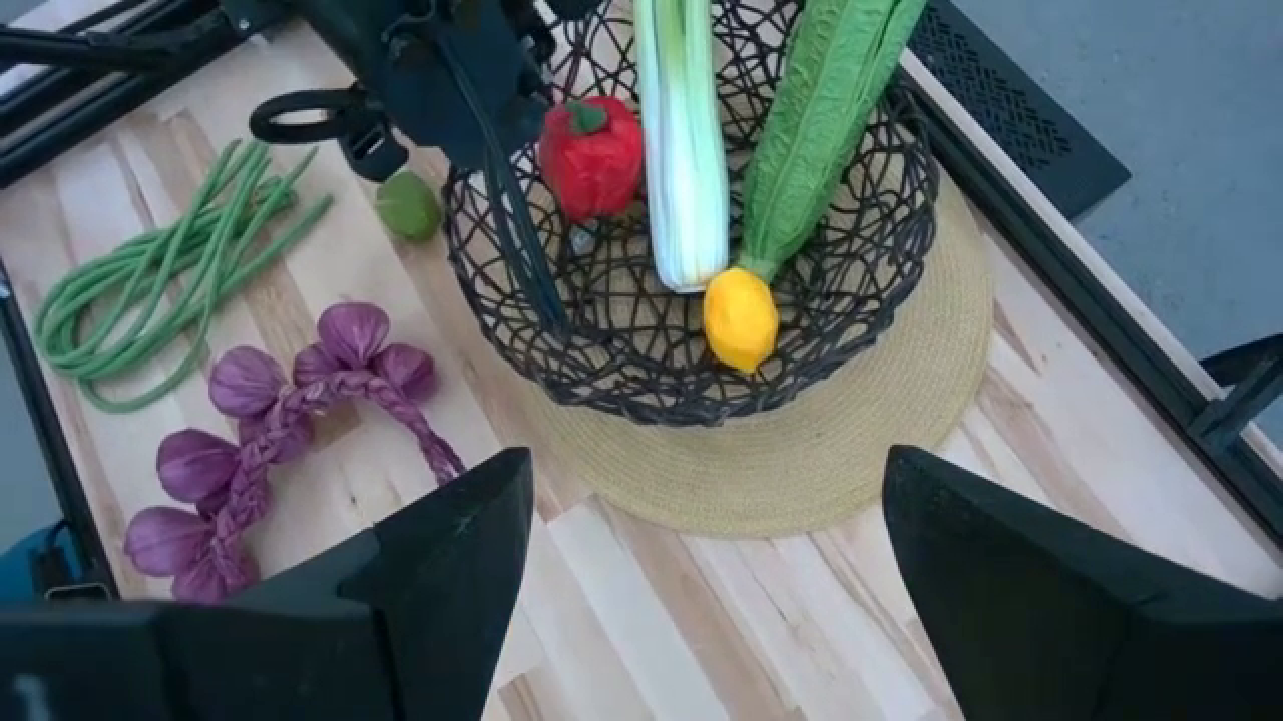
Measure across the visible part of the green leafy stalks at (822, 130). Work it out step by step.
True span: about 6.1 cm
Edge pixels: (771, 107), (856, 146)
Span in pixels = sqrt((856 - 771)^2 + (146 - 107)^2) = 94 px
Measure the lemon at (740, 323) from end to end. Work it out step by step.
True span: about 7.2 cm
Edge pixels: (730, 270), (751, 374)
Span in pixels = sqrt((751 - 730)^2 + (374 - 270)^2) = 106 px
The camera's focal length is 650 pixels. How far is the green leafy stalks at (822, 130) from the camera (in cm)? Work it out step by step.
Distance from the camera = focal length * true span / span in pixels = 650 * 6.1 / 94 = 42.2 cm
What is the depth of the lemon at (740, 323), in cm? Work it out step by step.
Distance from the camera = focal length * true span / span in pixels = 650 * 7.2 / 106 = 44.2 cm
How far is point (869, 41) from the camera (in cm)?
38.2
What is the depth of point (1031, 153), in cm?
79.6
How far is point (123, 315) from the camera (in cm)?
56.6
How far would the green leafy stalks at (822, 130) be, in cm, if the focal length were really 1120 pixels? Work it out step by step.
Distance from the camera = focal length * true span / span in pixels = 1120 * 6.1 / 94 = 72.7 cm
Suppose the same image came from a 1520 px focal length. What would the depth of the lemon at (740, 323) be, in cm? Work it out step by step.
Distance from the camera = focal length * true span / span in pixels = 1520 * 7.2 / 106 = 103.2 cm
